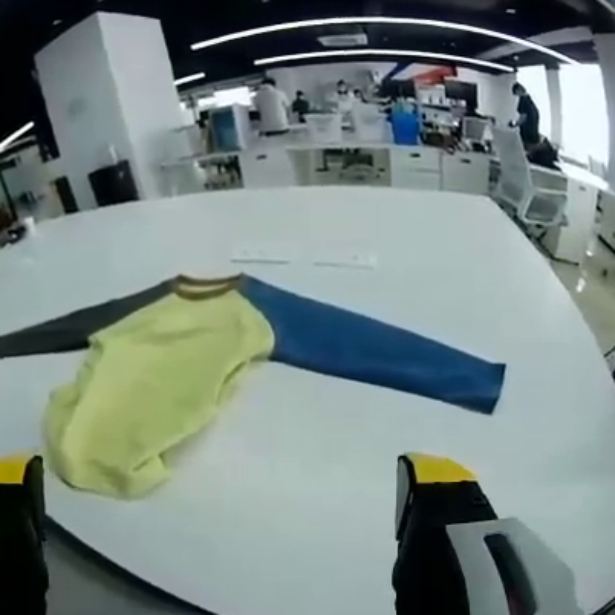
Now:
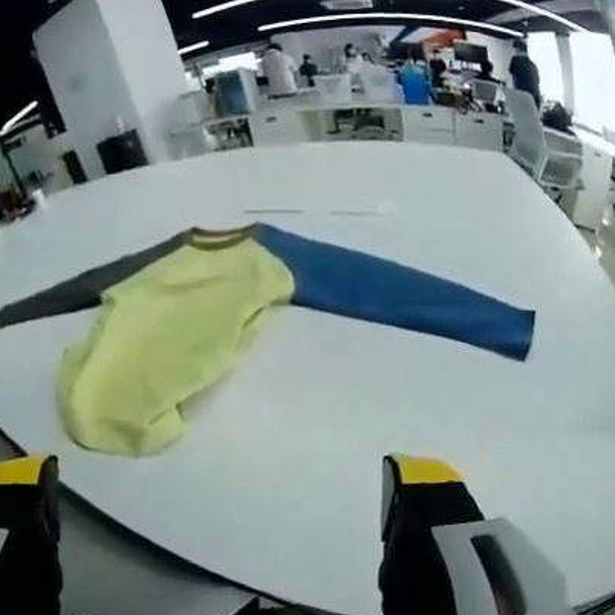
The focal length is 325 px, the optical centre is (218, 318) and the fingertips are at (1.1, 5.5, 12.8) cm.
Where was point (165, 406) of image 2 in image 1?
[149, 454]
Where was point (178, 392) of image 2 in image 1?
[161, 441]
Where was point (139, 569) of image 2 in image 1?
[124, 601]
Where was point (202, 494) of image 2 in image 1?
[183, 536]
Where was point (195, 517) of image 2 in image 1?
[176, 556]
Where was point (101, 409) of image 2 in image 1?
[89, 451]
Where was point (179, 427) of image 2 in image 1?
[162, 473]
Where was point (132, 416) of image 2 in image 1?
[118, 462]
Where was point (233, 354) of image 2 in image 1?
[214, 407]
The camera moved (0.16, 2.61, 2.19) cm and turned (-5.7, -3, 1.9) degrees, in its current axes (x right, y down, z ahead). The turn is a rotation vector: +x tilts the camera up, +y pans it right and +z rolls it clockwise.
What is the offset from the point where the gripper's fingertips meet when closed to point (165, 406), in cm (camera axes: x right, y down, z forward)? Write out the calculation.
Match in image 1: (149, 454)
Lens distortion: too large to triangulate
Estimated depth ≈ 30.0 cm
Right of the camera ≈ -5.0 cm
Down from the camera ≈ 8.4 cm
From the fingertips = (right, down, depth) − fingertips = (-5.0, 8.4, 30.0) − (1.1, 5.5, 12.8) = (-6.1, 2.9, 17.2) cm
Is that point where the fingertips would close? no
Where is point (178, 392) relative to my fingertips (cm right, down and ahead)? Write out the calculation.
Match in image 1: (161, 441)
Lens distortion: too large to triangulate
Estimated depth ≈ 31.3 cm
Right of the camera ≈ -4.0 cm
Down from the camera ≈ 7.3 cm
From the fingertips = (right, down, depth) − fingertips = (-4.0, 7.3, 31.3) − (1.1, 5.5, 12.8) = (-5.1, 1.8, 18.5) cm
Is that point where the fingertips would close? no
